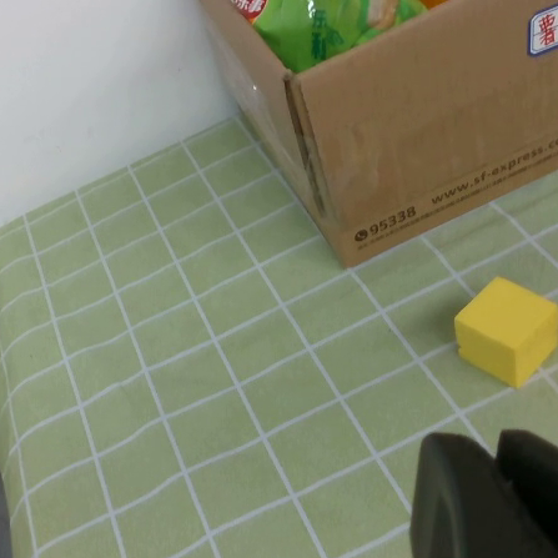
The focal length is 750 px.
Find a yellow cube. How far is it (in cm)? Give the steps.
Location: (506, 331)
Endpoints: (465, 306), (550, 354)
Size in pixels = √((550 − 465)² + (354 − 306)²) = 98 px
Physical size ≈ 5.1 cm
Depth = focal length × physical size ÷ size in pixels = 750 × 5.1 ÷ 98 = 39.0 cm
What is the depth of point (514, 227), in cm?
46.7
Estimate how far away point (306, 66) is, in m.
0.41
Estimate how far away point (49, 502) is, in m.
0.45
